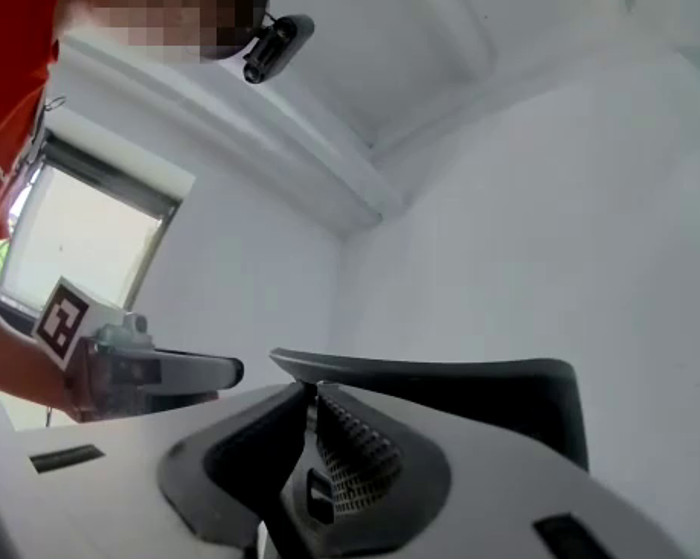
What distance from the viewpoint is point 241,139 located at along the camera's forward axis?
0.994 meters

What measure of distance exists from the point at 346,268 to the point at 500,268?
37.39 inches

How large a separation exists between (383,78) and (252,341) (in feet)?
6.599

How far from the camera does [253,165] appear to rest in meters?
1.171

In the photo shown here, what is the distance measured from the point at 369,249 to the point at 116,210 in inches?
62.26

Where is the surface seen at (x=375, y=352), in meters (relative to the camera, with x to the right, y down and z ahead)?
(0.147, 0.403, 1.262)

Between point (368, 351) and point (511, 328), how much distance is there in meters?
0.727

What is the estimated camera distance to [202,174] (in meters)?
0.951

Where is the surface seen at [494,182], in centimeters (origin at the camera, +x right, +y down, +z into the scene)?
(80.6, -51.2, 111.8)

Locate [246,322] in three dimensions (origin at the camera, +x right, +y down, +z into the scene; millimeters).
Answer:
(-505, 218, 1057)

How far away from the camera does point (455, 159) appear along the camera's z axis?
4.353 feet

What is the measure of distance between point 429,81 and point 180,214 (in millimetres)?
1922

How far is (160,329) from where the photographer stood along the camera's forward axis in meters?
0.747

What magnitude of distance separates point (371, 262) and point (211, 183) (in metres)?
1.059

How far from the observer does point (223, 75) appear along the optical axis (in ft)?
2.372

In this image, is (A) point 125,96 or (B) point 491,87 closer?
(A) point 125,96

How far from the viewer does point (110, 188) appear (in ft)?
2.588

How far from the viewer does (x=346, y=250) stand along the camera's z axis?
1.677 metres

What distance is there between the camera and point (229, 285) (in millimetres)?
1014

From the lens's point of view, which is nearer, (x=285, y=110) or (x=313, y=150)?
(x=285, y=110)
